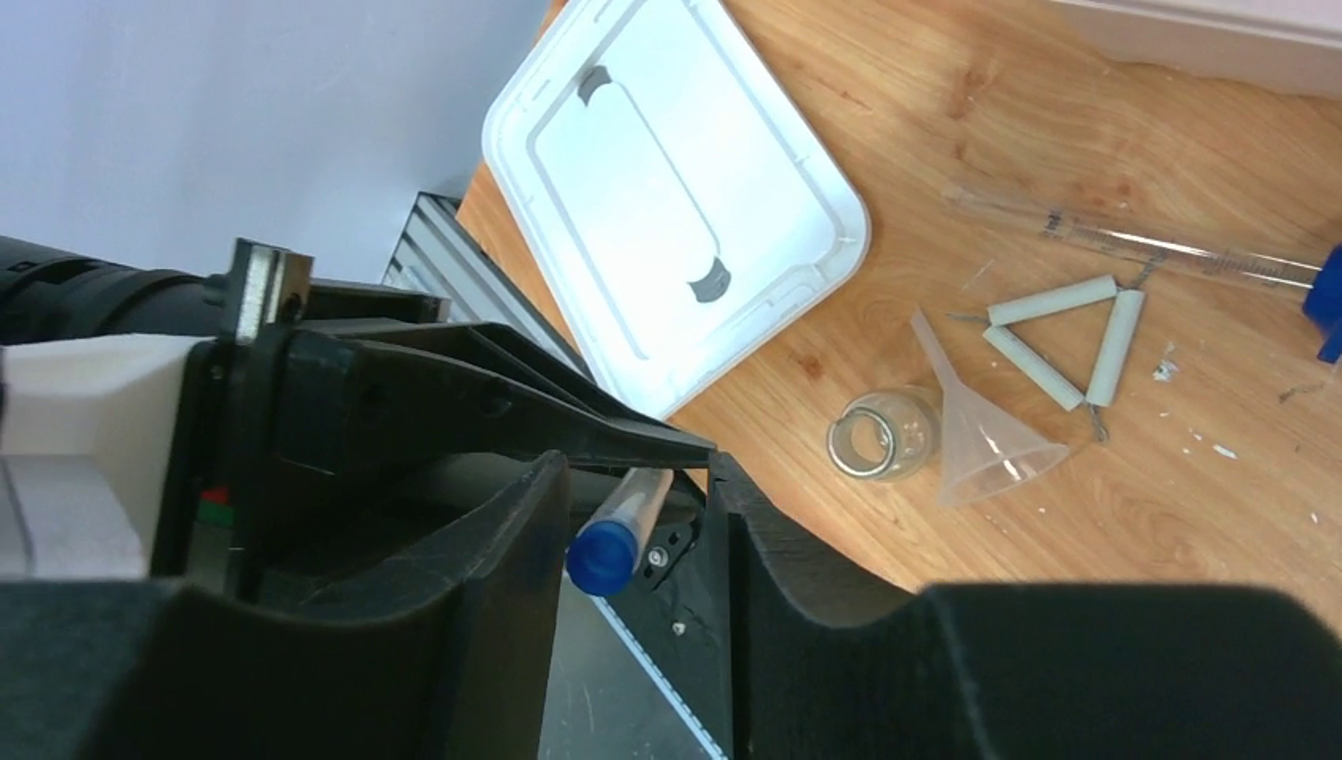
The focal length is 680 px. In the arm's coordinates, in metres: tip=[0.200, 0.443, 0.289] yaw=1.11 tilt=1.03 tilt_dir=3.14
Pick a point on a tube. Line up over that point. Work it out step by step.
Tube: at (606, 553)
Spot straight below the gripper: (926, 421)
Offset right in the image: about 0.009 m (as if seen from straight overhead; perspective puts the point's pixel left of the landing spot)
Offset up in the image: about -0.013 m
Image right, in the arm's axes = (cos(yaw), sin(yaw)) = (cos(1.11), sin(1.11)) = (0.445, 0.896)
Image up, in the arm's axes = (-sin(yaw), cos(yaw)) = (-0.896, 0.445)
Move = offset right * image right + offset up * image up = 0.009 * (0.445, 0.896) + (-0.013) * (-0.896, 0.445) = (0.016, 0.002) m
New position = tip + move = (0.200, 0.443) + (0.016, 0.002) = (0.216, 0.445) m
Length of the move = sqrt(0.016^2 + 0.002^2) = 0.016 m
Lined up before moving (within 0.02 m)? 0.016 < 0.02, so yes
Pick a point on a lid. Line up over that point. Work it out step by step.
Lid: at (673, 190)
Spot straight below the gripper: (926, 421)
Offset right in the image: about -0.175 m
Offset up in the image: about 0.149 m
Image right, in the arm's axes = (cos(yaw), sin(yaw)) = (cos(1.11), sin(1.11)) = (0.445, 0.896)
Image up, in the arm's axes = (-sin(yaw), cos(yaw)) = (-0.896, 0.445)
Move = offset right * image right + offset up * image up = -0.175 * (0.445, 0.896) + 0.149 * (-0.896, 0.445) = (-0.211, -0.090) m
New position = tip + move = (0.200, 0.443) + (-0.211, -0.090) = (-0.011, 0.353) m
Length of the move = sqrt((-0.211)^2 + (-0.090)^2) = 0.229 m
Lined up before moving (within 0.02 m)? 0.229 >= 0.02, so no
